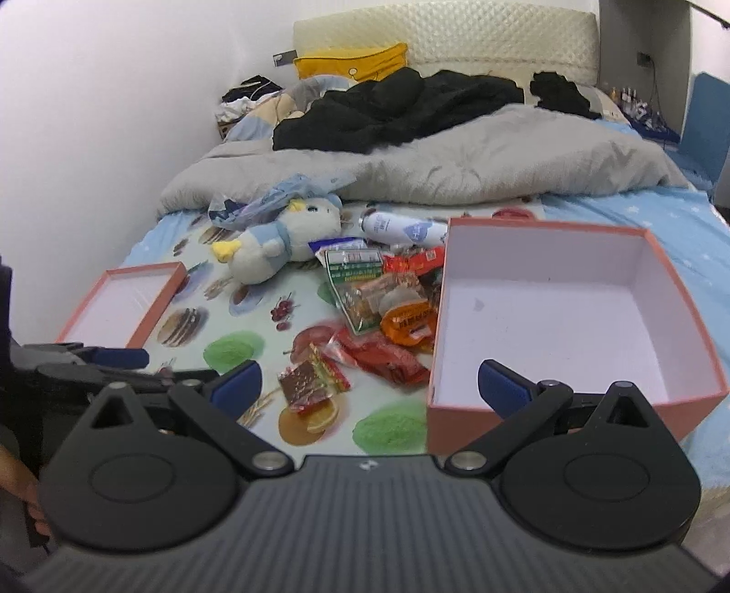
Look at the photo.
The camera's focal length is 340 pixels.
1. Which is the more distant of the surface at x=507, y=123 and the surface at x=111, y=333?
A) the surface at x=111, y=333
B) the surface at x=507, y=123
B
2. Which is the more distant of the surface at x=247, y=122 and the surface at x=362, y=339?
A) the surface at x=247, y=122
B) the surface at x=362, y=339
A
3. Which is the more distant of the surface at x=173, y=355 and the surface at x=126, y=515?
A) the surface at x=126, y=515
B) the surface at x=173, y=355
B
